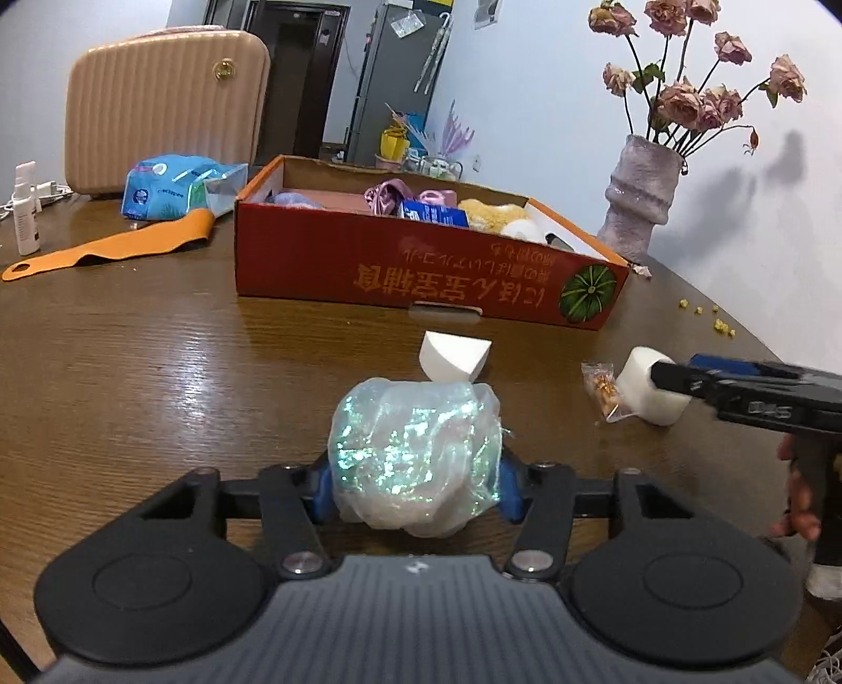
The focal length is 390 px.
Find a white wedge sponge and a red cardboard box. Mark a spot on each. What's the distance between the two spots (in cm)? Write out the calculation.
White wedge sponge: pixel (455, 355), depth ≈ 22.0 cm
Red cardboard box: pixel (421, 269), depth ≈ 27.3 cm
Difference in the image plane ≈ 6.3 cm
Depth difference = 27.3 - 22.0 = 5.3 cm
Straight-line distance = √(difference in the image plane² + depth difference²) = √(6.3² + 5.3²) = 8.2 cm
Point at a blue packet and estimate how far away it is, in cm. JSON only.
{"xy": [174, 184], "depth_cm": 33.3}
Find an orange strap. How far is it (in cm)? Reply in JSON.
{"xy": [106, 250], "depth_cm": 26.8}
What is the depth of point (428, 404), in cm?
12.6
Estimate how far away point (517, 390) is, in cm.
24.1
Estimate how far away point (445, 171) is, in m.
1.896
